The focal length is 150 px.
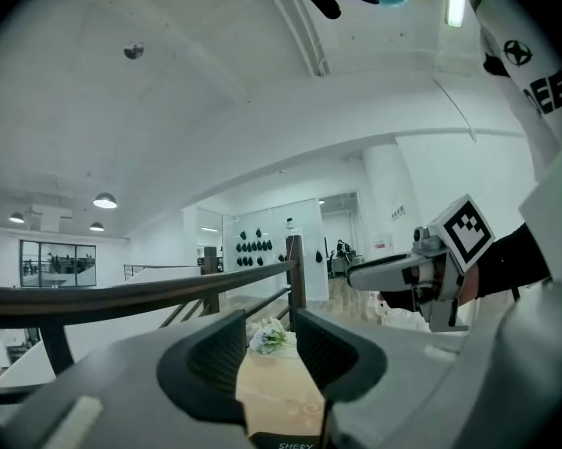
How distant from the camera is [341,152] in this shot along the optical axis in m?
1.566

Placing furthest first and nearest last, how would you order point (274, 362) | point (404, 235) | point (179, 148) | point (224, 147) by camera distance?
point (179, 148)
point (224, 147)
point (404, 235)
point (274, 362)

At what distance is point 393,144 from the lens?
4.530ft

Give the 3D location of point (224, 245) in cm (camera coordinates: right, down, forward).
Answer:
(-161.2, 59.3, 408.6)

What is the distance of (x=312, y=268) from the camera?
3.343 meters

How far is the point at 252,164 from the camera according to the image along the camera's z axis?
1.810m

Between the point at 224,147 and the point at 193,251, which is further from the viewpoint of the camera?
the point at 193,251

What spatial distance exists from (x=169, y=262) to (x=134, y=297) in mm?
3289

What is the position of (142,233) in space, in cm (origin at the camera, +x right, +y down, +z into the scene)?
(-405.5, 19.5, 341.0)

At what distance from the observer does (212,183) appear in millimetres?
2041

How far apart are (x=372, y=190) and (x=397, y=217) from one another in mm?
1407

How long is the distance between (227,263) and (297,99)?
400.1 centimetres

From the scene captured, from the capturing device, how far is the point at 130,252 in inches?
142.95

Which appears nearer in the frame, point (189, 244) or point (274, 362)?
point (274, 362)

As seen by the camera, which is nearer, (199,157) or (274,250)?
(199,157)

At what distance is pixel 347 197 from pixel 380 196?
111.4cm

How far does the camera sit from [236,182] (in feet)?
6.596

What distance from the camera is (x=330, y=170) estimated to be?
11.469 feet

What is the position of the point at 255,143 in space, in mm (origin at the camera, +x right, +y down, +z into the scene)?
(-320, -1072, 1853)

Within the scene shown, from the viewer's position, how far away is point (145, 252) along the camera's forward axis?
10.763ft

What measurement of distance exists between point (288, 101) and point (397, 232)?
7.499 feet

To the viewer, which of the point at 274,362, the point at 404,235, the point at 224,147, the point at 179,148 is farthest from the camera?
the point at 179,148

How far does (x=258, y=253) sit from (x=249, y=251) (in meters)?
0.292
